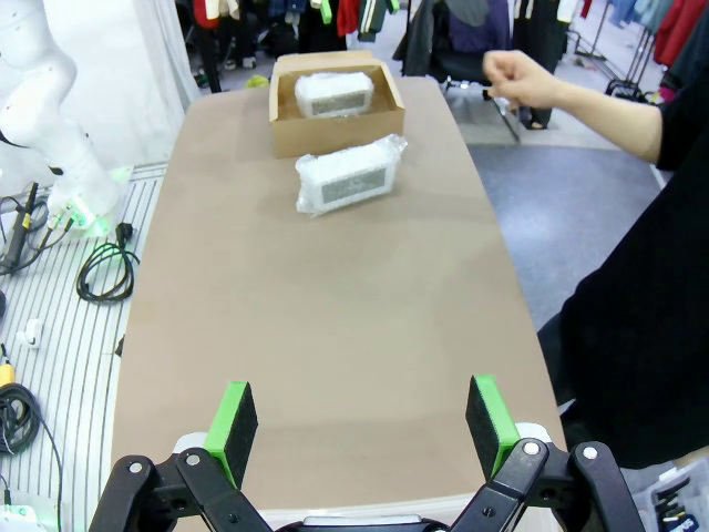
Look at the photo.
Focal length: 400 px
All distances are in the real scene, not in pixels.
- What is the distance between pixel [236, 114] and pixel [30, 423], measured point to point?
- 78.2 cm
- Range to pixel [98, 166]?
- 78.4 cm
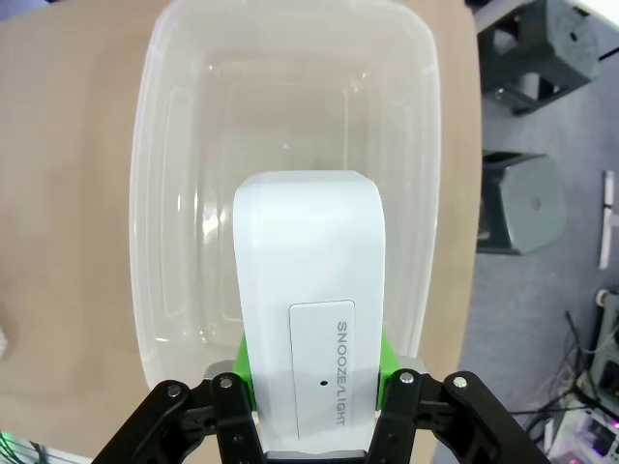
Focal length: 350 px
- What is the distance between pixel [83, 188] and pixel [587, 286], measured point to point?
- 201.4 cm
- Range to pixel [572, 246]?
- 135.9 cm
